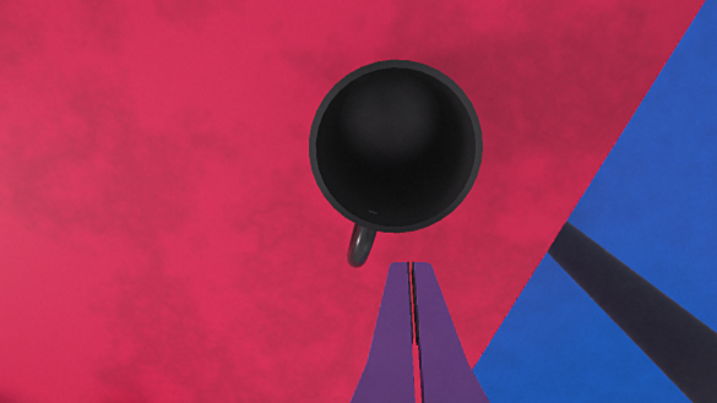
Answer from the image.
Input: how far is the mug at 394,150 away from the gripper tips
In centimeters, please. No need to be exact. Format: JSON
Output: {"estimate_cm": 14}
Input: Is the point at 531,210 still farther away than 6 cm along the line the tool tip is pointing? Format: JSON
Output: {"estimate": true}
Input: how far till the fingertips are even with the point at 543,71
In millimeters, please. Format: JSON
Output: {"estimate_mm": 159}
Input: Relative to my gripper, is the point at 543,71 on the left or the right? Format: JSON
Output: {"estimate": "right"}
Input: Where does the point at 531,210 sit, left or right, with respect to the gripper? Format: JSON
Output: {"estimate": "right"}
